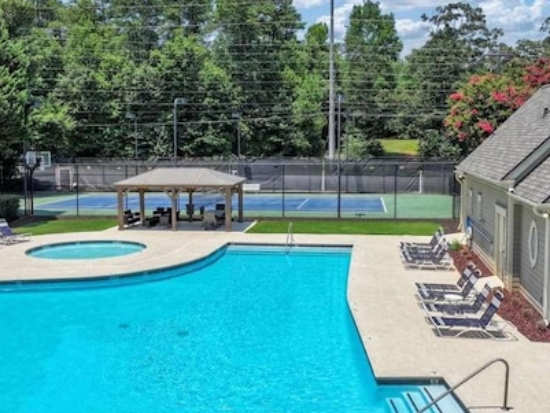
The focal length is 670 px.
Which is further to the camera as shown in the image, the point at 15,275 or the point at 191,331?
the point at 15,275

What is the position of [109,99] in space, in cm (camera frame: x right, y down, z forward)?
(-1576, -1015, 6263)

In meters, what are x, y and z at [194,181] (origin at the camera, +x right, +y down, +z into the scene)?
(-3.34, -1.02, 27.24)

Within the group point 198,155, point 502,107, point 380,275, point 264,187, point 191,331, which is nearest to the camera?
point 191,331

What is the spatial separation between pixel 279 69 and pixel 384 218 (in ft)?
150

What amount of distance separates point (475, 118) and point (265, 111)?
34.1 meters

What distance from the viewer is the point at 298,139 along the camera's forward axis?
69.9 metres

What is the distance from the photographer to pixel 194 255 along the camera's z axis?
22800 millimetres

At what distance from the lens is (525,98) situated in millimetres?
37716

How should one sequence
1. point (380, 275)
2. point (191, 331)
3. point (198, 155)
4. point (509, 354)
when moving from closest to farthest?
point (509, 354)
point (191, 331)
point (380, 275)
point (198, 155)

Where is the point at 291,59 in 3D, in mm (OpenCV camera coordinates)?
(1862, -17047, 77826)

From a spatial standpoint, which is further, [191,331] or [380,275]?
[380,275]

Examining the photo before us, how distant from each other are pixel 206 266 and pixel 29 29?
4779cm

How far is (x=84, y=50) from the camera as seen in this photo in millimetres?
69419

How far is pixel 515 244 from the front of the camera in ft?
57.5

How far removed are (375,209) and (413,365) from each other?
26.5 metres

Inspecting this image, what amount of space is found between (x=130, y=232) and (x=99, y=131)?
36300 mm

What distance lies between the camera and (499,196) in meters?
19.4

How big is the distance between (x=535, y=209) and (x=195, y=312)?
27.8ft

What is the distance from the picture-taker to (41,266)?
68.9ft

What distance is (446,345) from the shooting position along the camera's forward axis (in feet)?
42.6

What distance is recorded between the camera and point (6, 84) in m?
30.3

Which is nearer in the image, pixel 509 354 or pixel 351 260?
pixel 509 354
